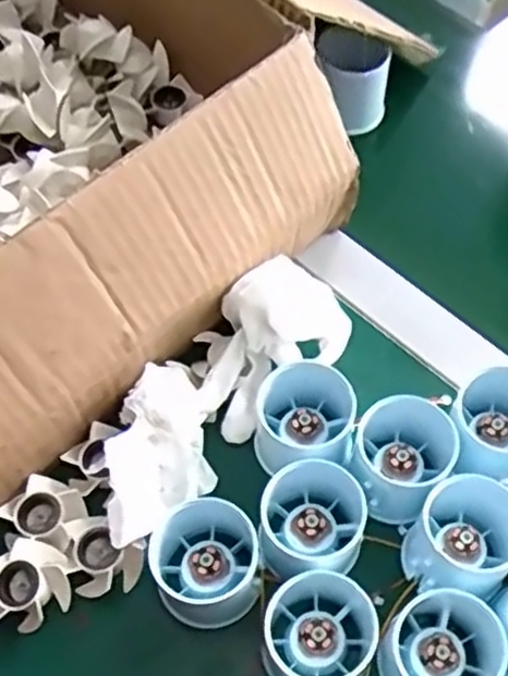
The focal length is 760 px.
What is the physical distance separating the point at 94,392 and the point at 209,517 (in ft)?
0.293

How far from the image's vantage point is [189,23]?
519 millimetres

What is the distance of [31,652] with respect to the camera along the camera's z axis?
14.87 inches

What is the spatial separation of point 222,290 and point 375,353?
100 millimetres

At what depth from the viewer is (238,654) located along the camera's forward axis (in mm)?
373

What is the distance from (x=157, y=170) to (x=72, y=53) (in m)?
0.181

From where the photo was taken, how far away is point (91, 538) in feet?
1.288

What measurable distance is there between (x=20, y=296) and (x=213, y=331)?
13.1cm

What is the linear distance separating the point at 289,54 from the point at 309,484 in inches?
9.13

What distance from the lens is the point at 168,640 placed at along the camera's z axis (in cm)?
38.3

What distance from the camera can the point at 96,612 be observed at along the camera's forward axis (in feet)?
1.275

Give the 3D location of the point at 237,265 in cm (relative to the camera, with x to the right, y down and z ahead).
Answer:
(-0.9, -4.0, 43.2)

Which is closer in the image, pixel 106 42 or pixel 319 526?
pixel 319 526

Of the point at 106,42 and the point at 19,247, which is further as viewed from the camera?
the point at 106,42

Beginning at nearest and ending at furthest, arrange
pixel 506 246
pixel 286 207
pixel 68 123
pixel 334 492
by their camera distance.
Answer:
1. pixel 334 492
2. pixel 286 207
3. pixel 68 123
4. pixel 506 246

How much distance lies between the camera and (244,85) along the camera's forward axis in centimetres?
40.7

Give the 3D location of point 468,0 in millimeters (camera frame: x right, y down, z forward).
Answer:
(207, -323, 754)

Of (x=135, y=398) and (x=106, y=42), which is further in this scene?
(x=106, y=42)

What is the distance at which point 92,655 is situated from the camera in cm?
38.0

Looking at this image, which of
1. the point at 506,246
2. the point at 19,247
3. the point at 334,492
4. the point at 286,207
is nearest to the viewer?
the point at 19,247

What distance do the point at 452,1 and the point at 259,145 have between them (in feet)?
1.533

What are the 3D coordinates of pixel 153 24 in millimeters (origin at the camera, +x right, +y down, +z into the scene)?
(-65, -205, 528)

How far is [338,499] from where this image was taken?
0.399 metres
